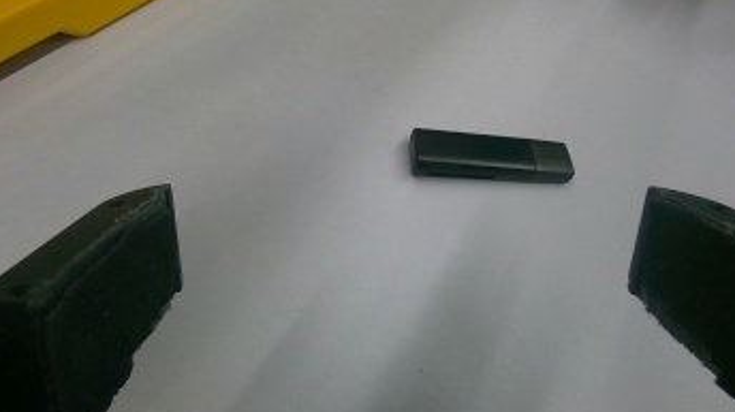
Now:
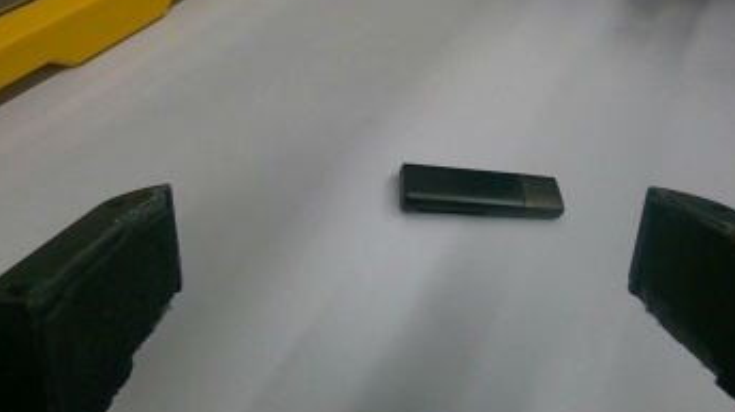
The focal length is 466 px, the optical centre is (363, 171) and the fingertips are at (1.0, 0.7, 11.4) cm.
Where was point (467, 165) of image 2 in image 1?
[478, 130]
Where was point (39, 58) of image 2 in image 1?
[49, 28]
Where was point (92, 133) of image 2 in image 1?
[103, 102]
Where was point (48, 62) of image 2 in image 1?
[57, 32]
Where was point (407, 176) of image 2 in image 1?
[417, 140]
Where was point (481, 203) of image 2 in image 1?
[493, 167]
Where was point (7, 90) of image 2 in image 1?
[19, 58]
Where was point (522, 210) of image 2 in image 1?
[533, 174]
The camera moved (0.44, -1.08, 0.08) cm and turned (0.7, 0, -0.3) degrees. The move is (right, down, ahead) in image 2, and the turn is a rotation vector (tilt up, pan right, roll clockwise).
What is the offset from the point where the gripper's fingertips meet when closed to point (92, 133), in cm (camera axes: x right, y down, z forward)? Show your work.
In image 1: (103, 102)
Lens distortion: small
Without the rotation = (103, 102) rotated by (-0.7, 0, 0.3) degrees = (104, 106)
Disparity in y = 106 - 133 = -27 px
Pixels from centre = 106 - 171 = -65 px
Depth = (focal length × move down - pixels from centre × move ahead) / disparity = (466 × (-1.08) - (-65) × 0.08) / (-27) = (-503.28 - (-5.2)) / (-27) = -498.08 / (-27) = 18.4 cm
Right of the camera = (x - centre x) × depth / focal length = (92 - 363) × 18.4 / 466 = -10.7 cm
Down from the camera = (y - centre y) × depth / focal length = (133 - 171) × 18.4 / 466 = -1.5 cm
From the fingertips = (right, down, depth) - fingertips = (-10.7, -1.5, 18.4) - (1.0, 0.7, 11.4) = (-11.7, -2.2, 7.0) cm
Between the fingers? no
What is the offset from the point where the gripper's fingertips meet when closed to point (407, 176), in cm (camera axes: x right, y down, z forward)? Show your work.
In image 1: (417, 140)
Lens distortion: small
Without the rotation = (417, 140) rotated by (-0.7, 0, 0.3) degrees = (417, 146)
Disparity in y = 146 - 176 = -30 px
Pixels from centre = 146 - 171 = -25 px
Depth = (focal length × move down - pixels from centre × move ahead) / disparity = (466 × (-1.08) - (-25) × 0.08) / (-30) = (-503.28 - (-2)) / (-30) = -501.28 / (-30) = 16.7 cm
Right of the camera = (x - centre x) × depth / focal length = (407 - 363) × 16.7 / 466 = 1.6 cm
Down from the camera = (y - centre y) × depth / focal length = (176 - 171) × 16.7 / 466 = 0.2 cm
From the fingertips = (right, down, depth) - fingertips = (1.6, 0.2, 16.7) - (1.0, 0.7, 11.4) = (0.6, -0.5, 5.3) cm
Between the fingers? no
